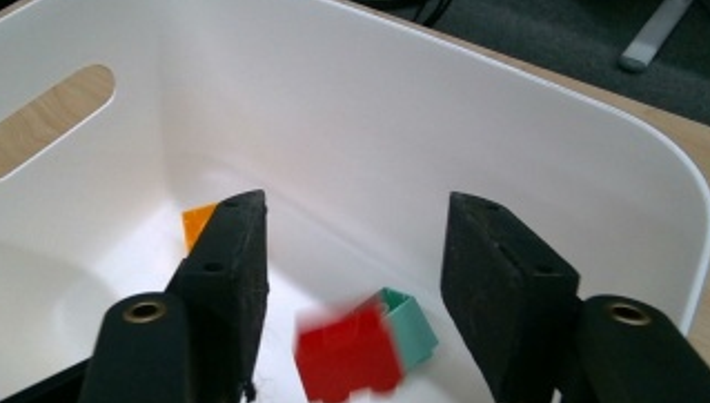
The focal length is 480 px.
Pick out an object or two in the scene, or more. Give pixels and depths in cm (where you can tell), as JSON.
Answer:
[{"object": "orange block", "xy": [201, 221]}, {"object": "teal block", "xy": [412, 326], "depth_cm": 23.4}, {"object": "white bin", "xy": [559, 125], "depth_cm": 16.7}]

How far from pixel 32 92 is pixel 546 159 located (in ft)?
0.739

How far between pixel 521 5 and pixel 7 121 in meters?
1.610

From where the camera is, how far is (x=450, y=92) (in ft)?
0.611

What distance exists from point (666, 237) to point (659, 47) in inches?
62.58

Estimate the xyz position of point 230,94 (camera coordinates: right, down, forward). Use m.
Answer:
(-0.071, -0.060, 0.271)

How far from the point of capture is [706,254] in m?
0.121

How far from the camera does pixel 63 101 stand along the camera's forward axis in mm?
387

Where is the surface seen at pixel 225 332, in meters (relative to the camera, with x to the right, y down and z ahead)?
(-0.020, 0.020, 0.073)

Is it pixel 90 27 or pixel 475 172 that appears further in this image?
pixel 90 27

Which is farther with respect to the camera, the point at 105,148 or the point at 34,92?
the point at 105,148

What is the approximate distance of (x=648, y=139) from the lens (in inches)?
5.86

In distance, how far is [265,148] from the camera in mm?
289

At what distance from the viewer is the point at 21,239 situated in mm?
238

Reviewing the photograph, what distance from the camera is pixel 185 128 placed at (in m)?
0.292

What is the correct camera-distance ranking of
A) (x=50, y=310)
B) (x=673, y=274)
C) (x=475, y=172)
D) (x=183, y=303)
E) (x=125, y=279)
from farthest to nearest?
(x=125, y=279) → (x=50, y=310) → (x=475, y=172) → (x=673, y=274) → (x=183, y=303)

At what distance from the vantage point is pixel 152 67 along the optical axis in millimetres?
259

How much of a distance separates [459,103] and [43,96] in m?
0.370
